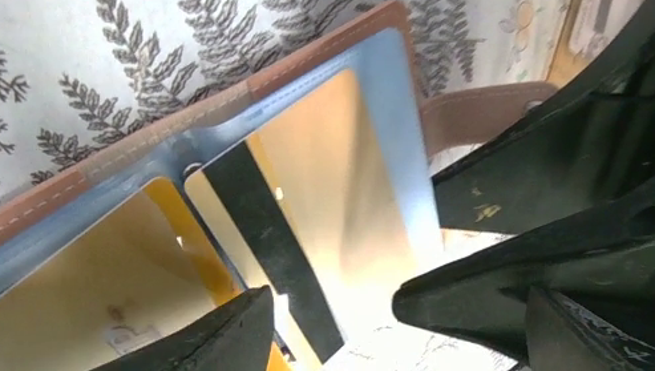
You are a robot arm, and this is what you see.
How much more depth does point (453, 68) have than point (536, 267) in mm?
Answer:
71 mm, approximately.
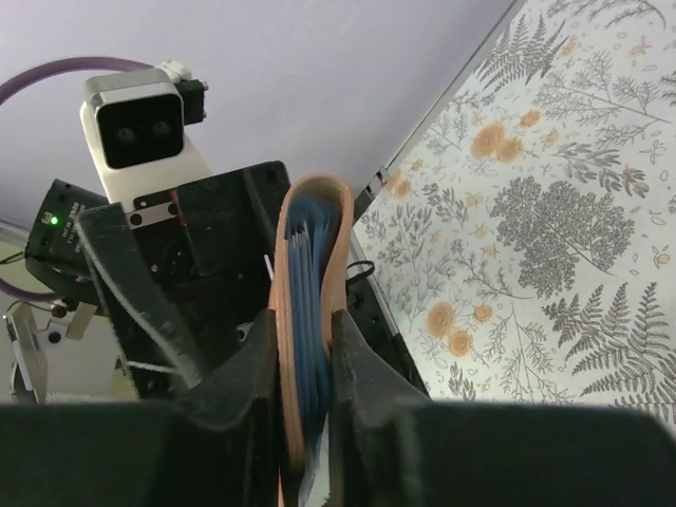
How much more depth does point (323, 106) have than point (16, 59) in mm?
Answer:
149 mm, approximately.
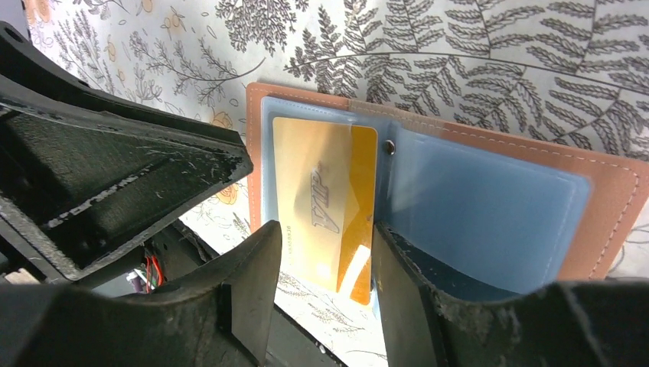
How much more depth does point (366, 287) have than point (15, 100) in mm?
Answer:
51 mm, approximately.
